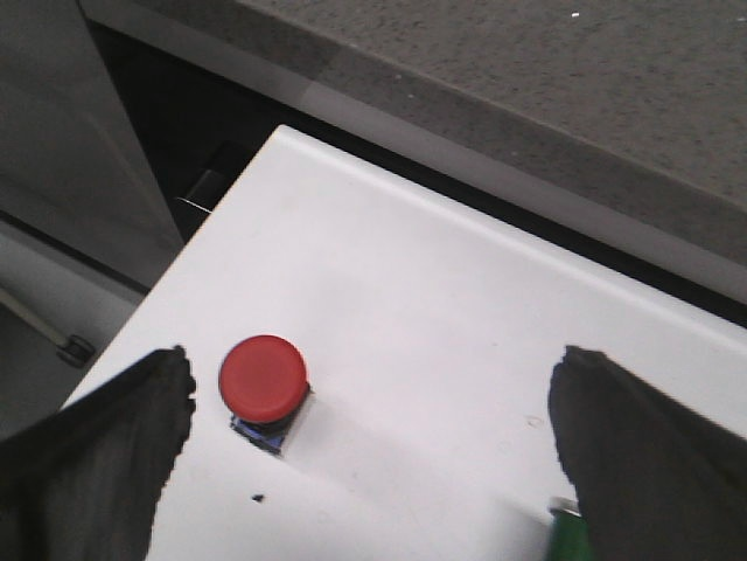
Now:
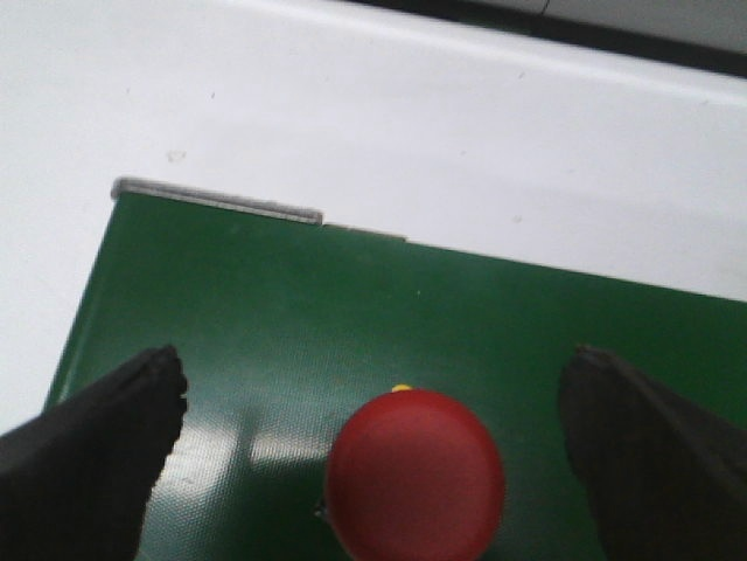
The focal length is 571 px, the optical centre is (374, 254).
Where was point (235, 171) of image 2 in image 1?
hidden
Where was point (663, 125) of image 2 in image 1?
out of view
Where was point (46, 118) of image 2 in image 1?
[434, 343]
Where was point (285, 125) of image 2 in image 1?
hidden
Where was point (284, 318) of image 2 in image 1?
out of view
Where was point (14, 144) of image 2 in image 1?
[407, 360]
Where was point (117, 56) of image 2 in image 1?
[497, 298]
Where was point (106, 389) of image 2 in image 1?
on the gripper
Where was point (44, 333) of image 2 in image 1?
out of view
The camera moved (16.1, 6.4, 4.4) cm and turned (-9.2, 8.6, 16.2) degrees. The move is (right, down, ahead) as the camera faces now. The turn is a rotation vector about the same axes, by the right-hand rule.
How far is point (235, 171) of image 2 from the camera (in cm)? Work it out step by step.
Match in image 1: hidden, so can't triangulate
Depth by eye ~ 29.9 cm
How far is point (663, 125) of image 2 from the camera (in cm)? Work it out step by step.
Match in image 1: out of view, so can't triangulate
Depth by eye ~ 33.3 cm
